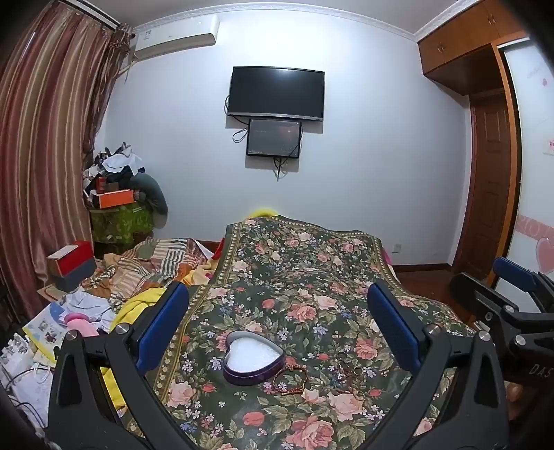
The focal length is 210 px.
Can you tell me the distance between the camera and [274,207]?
1.704 metres

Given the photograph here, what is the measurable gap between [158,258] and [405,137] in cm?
208.8

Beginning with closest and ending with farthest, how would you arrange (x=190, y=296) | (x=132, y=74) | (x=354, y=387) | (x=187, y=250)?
(x=354, y=387) → (x=190, y=296) → (x=187, y=250) → (x=132, y=74)

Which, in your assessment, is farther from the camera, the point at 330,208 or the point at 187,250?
the point at 330,208

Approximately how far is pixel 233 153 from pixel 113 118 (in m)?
1.389

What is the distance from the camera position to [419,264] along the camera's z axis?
1870 mm

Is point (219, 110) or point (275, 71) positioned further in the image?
point (219, 110)

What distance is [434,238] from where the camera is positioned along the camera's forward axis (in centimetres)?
178.8

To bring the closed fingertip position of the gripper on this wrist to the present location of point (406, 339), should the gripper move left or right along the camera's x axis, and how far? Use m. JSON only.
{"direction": "right", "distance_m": 0.052}

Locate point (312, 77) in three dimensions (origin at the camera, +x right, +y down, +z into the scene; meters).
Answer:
(0.274, -1.144, 1.372)

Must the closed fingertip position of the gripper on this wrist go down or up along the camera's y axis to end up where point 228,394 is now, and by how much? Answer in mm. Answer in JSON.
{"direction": "down", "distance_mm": 210}

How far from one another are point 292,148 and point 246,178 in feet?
1.405

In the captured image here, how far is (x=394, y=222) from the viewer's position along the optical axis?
174.1cm

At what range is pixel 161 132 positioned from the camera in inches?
59.71

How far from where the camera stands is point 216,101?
1.476 metres

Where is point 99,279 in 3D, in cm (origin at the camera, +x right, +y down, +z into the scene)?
(-73.1, 23.0, 61.7)

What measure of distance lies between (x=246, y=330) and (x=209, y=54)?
2028mm

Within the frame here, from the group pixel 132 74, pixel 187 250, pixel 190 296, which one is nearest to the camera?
pixel 190 296

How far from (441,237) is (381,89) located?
1616 mm

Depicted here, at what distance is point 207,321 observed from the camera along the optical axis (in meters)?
0.376

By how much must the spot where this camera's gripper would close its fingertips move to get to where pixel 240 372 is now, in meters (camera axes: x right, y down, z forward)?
(-0.053, 0.179, 0.115)

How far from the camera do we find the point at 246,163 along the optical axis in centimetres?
160.9

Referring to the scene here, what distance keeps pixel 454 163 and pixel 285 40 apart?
2.036 m

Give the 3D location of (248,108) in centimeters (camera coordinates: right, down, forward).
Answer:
(-22.7, -86.6, 143.8)

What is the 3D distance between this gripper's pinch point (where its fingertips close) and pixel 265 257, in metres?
0.684

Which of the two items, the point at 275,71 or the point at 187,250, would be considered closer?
the point at 187,250

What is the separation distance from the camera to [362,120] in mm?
1520
